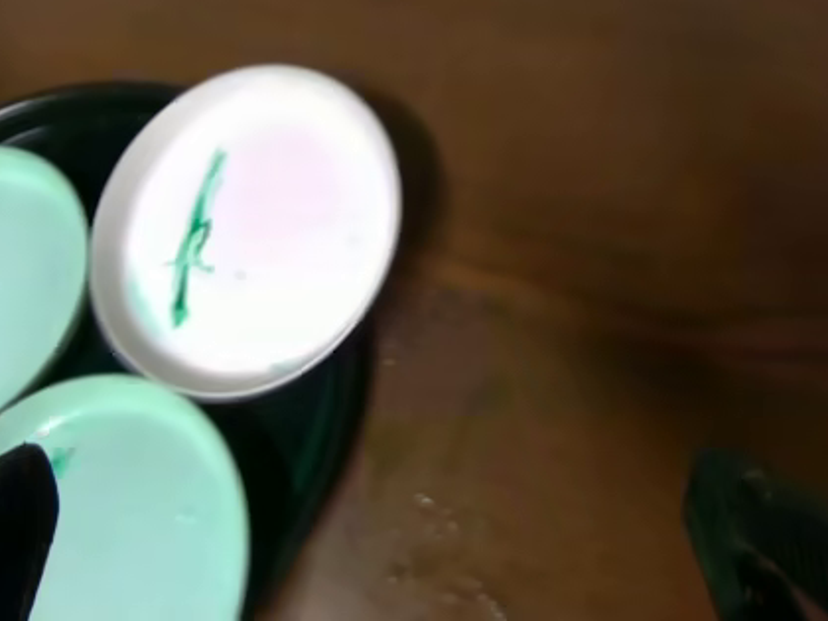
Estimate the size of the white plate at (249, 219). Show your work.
True span ≈ 18.1 cm
Edges: (169, 382), (323, 75)
Span in the image = √((323 − 169)² + (382 − 75)²) = 343 px
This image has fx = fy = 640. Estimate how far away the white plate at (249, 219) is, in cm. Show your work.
Distance = focal length × true span ÷ span in the image = 640 × 18.1 ÷ 343 = 33.8 cm
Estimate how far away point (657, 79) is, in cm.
37.7
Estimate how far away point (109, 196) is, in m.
0.370
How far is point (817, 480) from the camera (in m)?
0.285
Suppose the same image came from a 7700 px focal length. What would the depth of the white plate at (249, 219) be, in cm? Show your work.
Distance = focal length × true span ÷ span in the image = 7700 × 18.1 ÷ 343 = 406.3 cm
